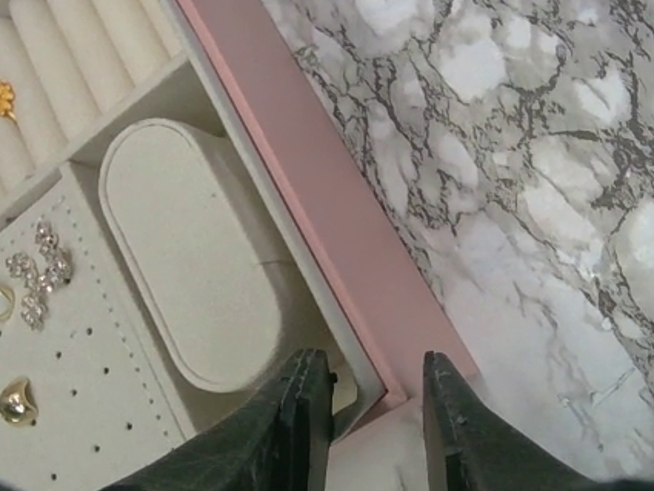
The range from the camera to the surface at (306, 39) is 10.0 in.
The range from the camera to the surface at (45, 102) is 8.3 in.
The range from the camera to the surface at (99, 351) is 7.2 in.
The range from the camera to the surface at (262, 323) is 6.0 in.
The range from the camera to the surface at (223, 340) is 6.2 in.
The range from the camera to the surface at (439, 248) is 8.8 in.
